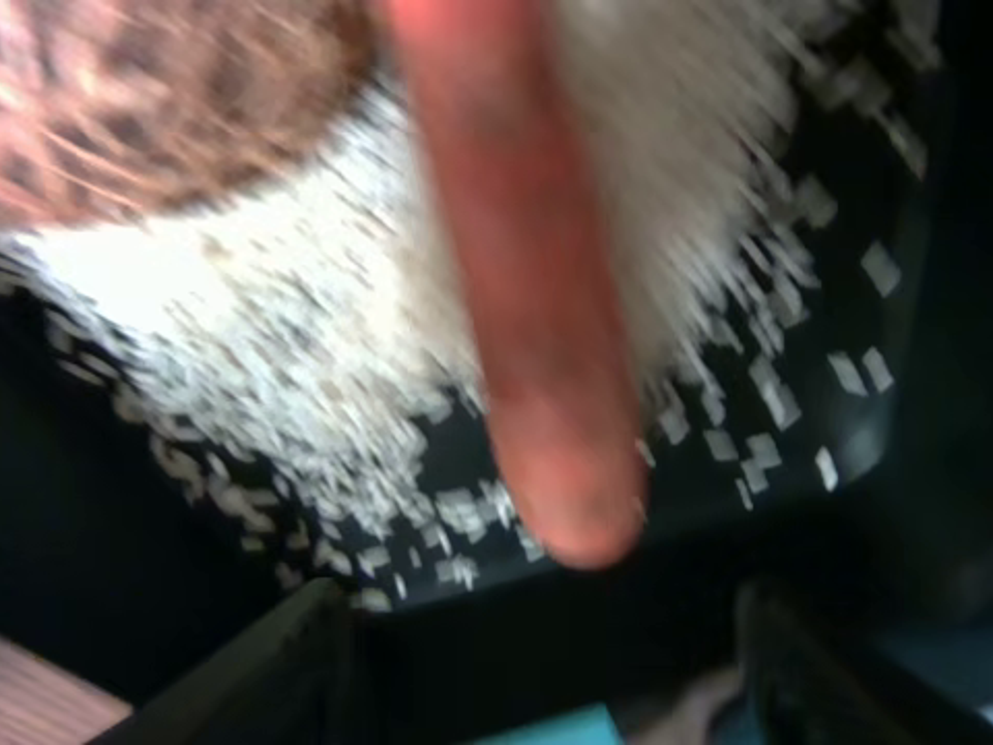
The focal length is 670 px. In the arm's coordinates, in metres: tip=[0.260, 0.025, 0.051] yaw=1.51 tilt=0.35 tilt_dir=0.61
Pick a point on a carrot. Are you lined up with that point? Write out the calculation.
Carrot: pixel (509, 168)
Spot straight below the gripper: (500, 442)
Gap right in the image ~ 0.003 m
Gap up in the image ~ 0.051 m
Image right, in the arm's axes = (cos(yaw), sin(yaw)) = (cos(1.51), sin(1.51)) = (0.061, 0.998)
Image up, in the arm's axes = (-sin(yaw), cos(yaw)) = (-0.998, 0.061)
Move = gap right * image right + gap up * image up = 0.003 * (0.061, 0.998) + 0.051 * (-0.998, 0.061) = (-0.051, 0.006) m
Target = tip + move = (0.260, 0.025) + (-0.051, 0.006) = (0.209, 0.031) m
Length of the move = sqrt((-0.051)**2 + 0.006**2) = 0.051 m
Lined up (within 0.02 m)? 0.051 >= 0.02, so no
